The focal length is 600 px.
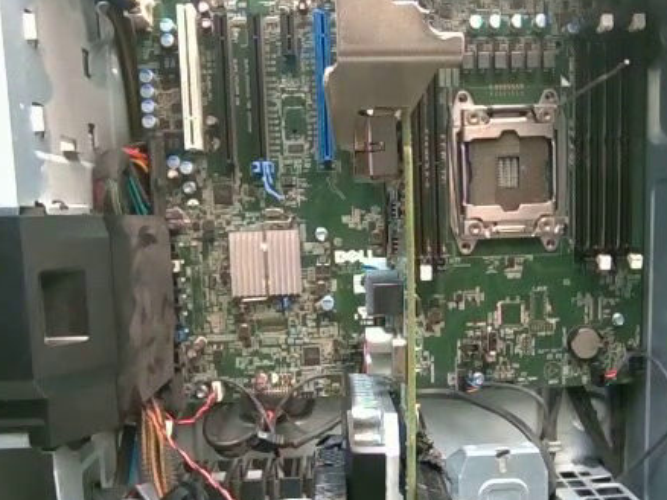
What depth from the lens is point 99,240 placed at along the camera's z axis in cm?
26.7

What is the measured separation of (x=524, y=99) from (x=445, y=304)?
0.458ft

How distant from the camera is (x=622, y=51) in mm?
379

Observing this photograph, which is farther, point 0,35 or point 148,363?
point 148,363

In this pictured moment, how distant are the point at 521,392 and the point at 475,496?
0.349 ft

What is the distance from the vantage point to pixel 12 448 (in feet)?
0.84

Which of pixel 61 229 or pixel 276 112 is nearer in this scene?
pixel 61 229

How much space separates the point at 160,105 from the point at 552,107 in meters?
0.25

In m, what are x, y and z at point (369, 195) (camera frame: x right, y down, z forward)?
(0.023, -0.034, 0.386)

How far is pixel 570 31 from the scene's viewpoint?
1.238 ft

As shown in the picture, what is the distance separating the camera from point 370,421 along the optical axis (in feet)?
0.42

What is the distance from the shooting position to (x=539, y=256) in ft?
1.28

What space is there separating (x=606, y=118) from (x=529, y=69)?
60 mm

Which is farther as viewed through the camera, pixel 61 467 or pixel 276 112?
pixel 276 112

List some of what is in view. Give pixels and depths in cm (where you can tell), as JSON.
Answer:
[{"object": "gpu", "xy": [405, 339]}, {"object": "CPU socket", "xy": [509, 162], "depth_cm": 38.3}]

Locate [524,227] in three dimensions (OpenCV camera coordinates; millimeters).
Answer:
(123, -14, 384)

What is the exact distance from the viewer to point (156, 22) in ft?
1.24

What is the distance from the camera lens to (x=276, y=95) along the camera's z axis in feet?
1.25
